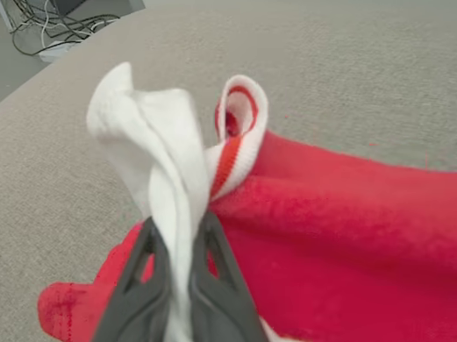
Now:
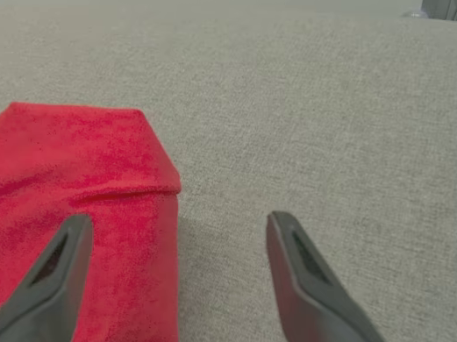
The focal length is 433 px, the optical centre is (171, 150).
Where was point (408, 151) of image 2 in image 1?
out of view
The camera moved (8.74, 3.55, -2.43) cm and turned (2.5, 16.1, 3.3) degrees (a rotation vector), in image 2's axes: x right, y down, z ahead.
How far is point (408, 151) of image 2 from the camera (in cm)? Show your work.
Match in image 1: out of view, so can't triangulate
Estimated depth ≈ 22.8 cm
